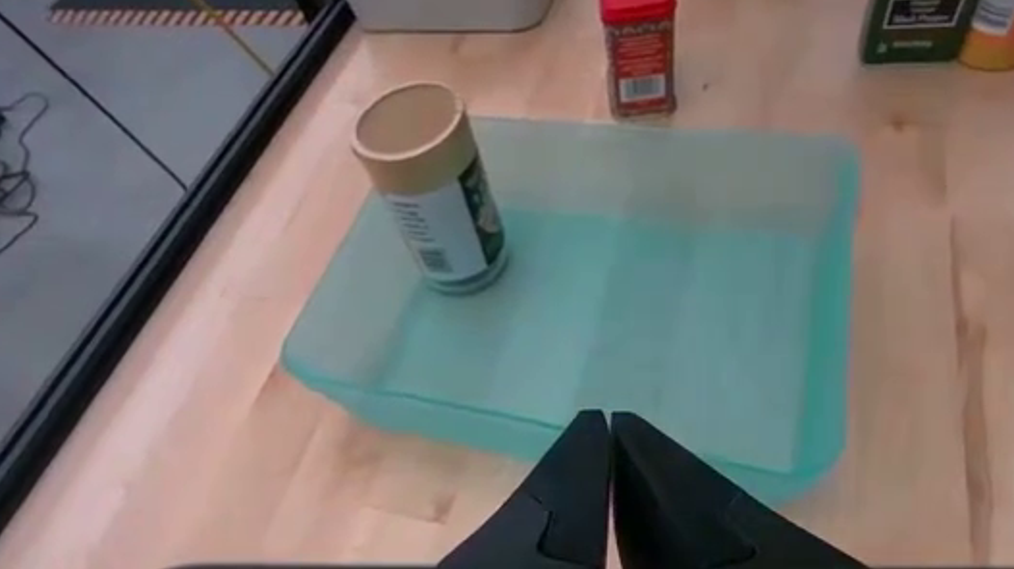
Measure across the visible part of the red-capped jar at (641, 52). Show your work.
Real span ≈ 4.3 cm
Opposite edges: (608, 52), (673, 52)
Span in pixels = 673 - 608 = 65 px
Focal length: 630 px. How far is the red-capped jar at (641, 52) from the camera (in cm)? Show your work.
Depth = focal length * real span / span in pixels = 630 * 4.3 / 65 = 41.7 cm
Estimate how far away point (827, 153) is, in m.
0.317
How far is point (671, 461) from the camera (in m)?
0.084
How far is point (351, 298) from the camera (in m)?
0.349
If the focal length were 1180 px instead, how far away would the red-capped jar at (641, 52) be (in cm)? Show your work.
Depth = focal length * real span / span in pixels = 1180 * 4.3 / 65 = 78.1 cm
